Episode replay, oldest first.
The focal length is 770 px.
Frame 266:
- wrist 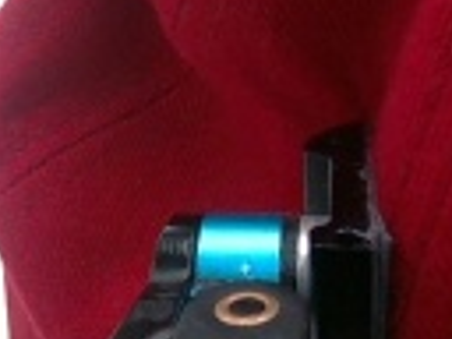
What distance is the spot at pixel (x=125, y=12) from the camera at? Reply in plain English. I'd say 12.2 centimetres.
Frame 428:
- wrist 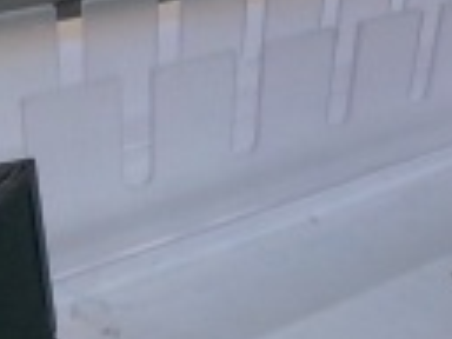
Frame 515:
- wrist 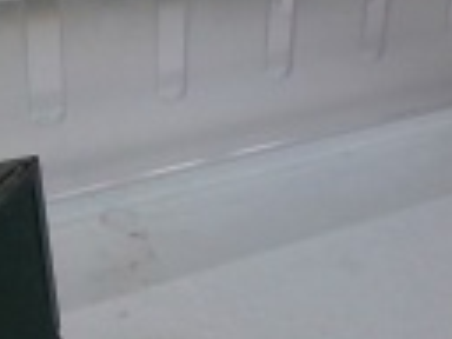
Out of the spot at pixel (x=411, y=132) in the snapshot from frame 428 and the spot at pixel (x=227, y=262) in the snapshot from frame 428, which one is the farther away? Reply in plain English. The spot at pixel (x=411, y=132) in the snapshot from frame 428, it's more distant.
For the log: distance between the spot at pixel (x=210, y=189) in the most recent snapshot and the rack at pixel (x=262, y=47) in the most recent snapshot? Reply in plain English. My estimate is 5.2 centimetres.
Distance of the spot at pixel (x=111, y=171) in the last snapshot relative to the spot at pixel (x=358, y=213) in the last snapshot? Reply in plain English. 8.4 centimetres or so.
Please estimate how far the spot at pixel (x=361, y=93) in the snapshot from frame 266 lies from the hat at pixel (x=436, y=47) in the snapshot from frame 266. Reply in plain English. Best guess: 1.8 centimetres.
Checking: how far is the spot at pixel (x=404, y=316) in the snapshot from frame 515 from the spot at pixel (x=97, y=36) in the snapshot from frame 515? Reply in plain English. Somewhere around 12.5 centimetres.
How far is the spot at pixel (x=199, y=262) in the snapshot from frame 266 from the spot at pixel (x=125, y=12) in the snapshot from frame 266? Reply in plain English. They're about 5.3 centimetres apart.
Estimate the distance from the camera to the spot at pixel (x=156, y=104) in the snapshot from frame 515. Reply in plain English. The depth is 26.0 centimetres.
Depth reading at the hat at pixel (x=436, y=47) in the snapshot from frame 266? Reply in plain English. Looks like 7.5 centimetres.
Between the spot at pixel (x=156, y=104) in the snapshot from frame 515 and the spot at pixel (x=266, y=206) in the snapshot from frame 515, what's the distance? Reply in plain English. About 5.0 centimetres apart.
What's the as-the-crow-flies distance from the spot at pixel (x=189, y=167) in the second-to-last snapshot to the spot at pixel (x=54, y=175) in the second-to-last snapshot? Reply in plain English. Just about 4.5 centimetres.
